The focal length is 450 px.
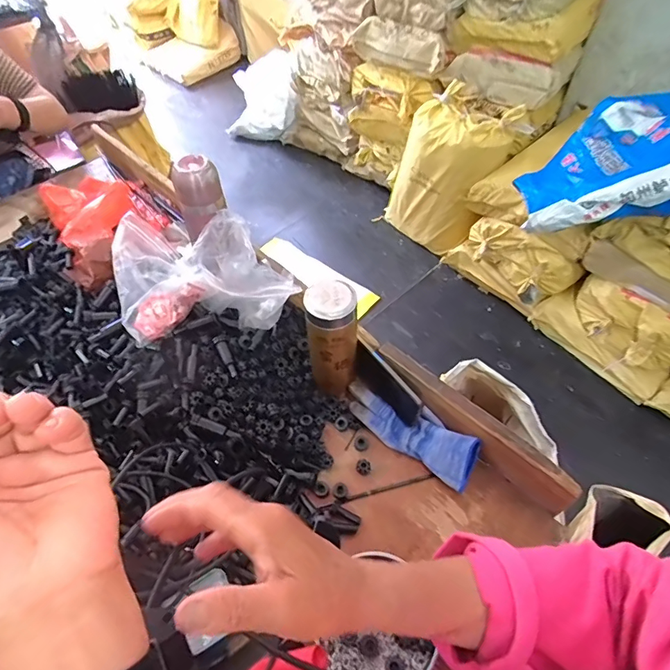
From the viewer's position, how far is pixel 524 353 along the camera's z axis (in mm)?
1822

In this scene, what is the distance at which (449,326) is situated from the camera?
1844 mm

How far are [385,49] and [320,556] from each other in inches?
78.86

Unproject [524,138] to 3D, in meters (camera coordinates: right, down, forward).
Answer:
(0.741, -0.771, 1.756)

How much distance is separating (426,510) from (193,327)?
1.343ft

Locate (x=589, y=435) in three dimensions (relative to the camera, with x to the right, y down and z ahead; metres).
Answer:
(0.927, 0.364, 1.628)

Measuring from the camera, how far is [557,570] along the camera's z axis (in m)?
0.31

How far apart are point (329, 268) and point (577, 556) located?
5.859 ft

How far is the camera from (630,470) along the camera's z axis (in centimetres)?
157.4

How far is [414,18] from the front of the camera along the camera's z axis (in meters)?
1.64

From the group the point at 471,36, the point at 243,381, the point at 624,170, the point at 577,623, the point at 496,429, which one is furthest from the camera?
the point at 471,36

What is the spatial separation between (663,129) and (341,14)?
1.31 m

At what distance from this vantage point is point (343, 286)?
1.773 ft

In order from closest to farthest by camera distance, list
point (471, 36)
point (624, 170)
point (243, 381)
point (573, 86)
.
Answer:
point (243, 381) < point (624, 170) < point (471, 36) < point (573, 86)

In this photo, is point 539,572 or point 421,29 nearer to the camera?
point 539,572

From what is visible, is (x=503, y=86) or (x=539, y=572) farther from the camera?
(x=503, y=86)

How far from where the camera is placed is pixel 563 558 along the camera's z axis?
12.63 inches

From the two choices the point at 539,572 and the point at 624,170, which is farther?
the point at 624,170

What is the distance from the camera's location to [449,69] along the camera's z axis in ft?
5.57

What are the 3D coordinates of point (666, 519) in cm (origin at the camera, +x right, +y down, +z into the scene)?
(50.6, 28.1, 68.3)

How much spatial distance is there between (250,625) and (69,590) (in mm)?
95

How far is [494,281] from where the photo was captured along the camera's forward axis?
1.89 m
